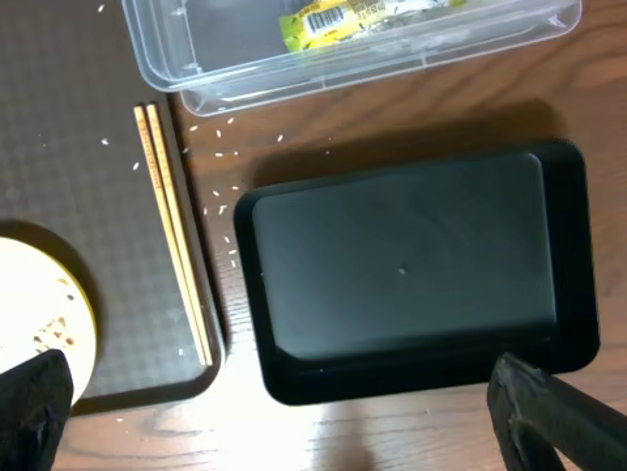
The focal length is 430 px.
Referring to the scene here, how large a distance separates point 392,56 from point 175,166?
202mm

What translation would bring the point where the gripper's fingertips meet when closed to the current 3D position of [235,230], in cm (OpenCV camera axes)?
(-5.5, -3.8, 24.9)

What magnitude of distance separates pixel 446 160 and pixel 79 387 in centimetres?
39.1

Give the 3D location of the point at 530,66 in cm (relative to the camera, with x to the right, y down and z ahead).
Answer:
(17.6, -13.8, 36.0)

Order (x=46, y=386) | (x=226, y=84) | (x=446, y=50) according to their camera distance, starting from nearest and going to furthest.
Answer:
(x=46, y=386) → (x=226, y=84) → (x=446, y=50)

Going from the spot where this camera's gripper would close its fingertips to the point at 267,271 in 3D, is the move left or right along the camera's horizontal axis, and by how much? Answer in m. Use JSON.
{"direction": "left", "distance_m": 0.033}

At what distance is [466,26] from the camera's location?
0.998ft

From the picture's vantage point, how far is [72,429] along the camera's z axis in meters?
0.40

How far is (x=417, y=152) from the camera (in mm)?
368

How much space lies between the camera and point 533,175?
369 mm

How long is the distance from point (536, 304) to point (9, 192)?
48.4cm

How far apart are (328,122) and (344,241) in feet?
0.34

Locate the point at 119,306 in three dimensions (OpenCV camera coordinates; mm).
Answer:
(-182, 67, 383)

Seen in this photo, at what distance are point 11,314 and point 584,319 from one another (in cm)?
50.6

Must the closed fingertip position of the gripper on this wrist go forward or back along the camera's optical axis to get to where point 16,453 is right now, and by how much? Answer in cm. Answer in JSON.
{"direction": "back", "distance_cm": 1.8}

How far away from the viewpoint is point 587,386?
39.9cm

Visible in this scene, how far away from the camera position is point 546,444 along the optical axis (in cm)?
8.6

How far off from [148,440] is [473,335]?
32.4 cm

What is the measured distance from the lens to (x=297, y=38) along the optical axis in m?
0.32

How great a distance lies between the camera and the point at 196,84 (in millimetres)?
266

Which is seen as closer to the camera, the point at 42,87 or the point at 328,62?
the point at 328,62

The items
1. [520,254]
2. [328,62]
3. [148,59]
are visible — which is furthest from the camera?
[520,254]

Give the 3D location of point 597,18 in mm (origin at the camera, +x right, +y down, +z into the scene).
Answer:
(225, -172, 356)

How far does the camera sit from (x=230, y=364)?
39.2 centimetres

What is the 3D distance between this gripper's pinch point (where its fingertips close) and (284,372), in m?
0.31

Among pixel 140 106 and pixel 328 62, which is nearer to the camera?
pixel 328 62
